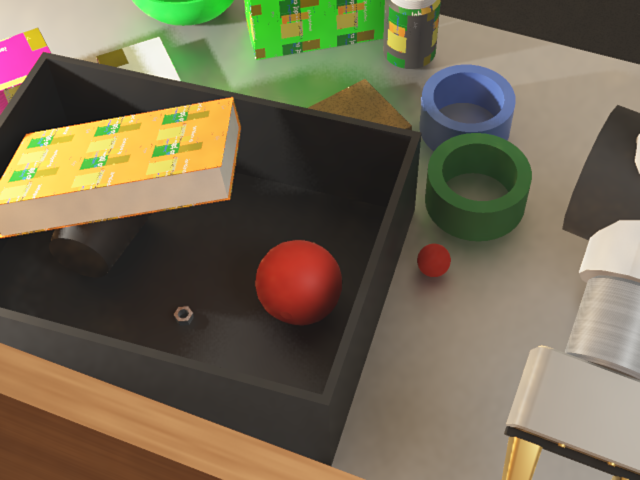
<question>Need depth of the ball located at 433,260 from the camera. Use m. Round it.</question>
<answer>about 0.99 m</answer>
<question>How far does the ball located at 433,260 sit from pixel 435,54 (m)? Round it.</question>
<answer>about 0.31 m</answer>
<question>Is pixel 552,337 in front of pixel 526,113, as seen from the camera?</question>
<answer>yes</answer>
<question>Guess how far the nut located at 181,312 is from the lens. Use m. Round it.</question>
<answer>about 0.98 m</answer>
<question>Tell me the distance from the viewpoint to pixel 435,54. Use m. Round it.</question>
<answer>about 1.19 m</answer>
